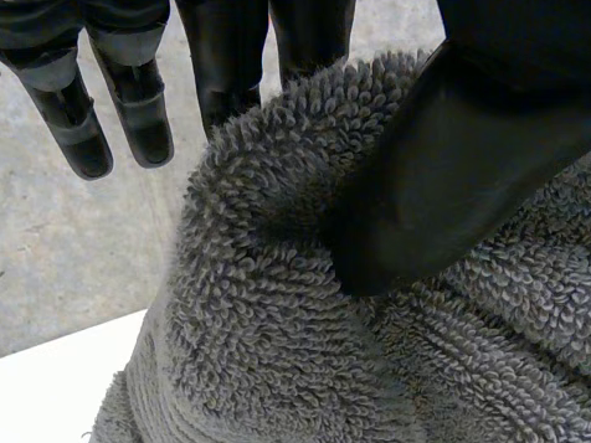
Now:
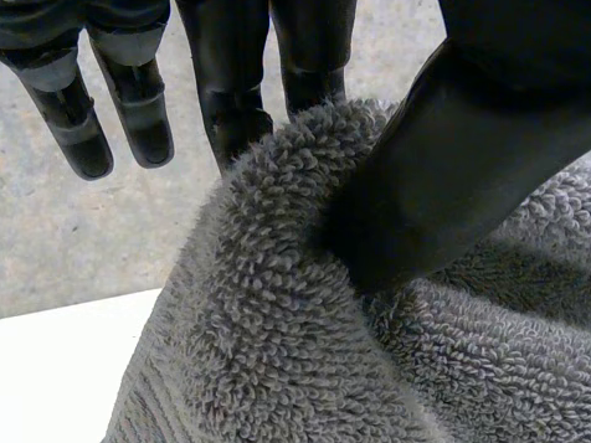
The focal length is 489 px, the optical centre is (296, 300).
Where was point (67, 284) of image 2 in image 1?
[1, 334]
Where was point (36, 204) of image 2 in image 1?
out of view
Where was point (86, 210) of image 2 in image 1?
[11, 252]
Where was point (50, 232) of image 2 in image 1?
out of view
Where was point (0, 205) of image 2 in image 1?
out of view
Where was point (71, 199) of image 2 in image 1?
out of view
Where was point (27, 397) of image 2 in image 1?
out of view
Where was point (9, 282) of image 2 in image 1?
out of view
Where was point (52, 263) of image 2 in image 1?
out of view
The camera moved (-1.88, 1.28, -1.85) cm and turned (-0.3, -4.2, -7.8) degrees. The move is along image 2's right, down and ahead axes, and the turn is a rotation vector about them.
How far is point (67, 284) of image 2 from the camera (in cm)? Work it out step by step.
Match in image 1: (1, 334)
Lens distortion: small
Corrected for the turn = (1, 334) rotated by (0.3, 4.2, 7.8) degrees = (46, 294)
Disparity in x = 46 - 67 = -21 px
Pixels from centre = 46 - 296 = -250 px
Depth = (focal length · move right - pixels from centre · move ahead) / disparity = (489 · (-1.88) - (-250) · (-1.85)) / (-21) = (-919.32 - 462.5) / (-21) = -1381.82 / (-21) = 65.8 cm
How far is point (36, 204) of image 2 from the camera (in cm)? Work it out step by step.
Match in image 1: out of view, so can't triangulate
Depth ≈ 60.9 cm
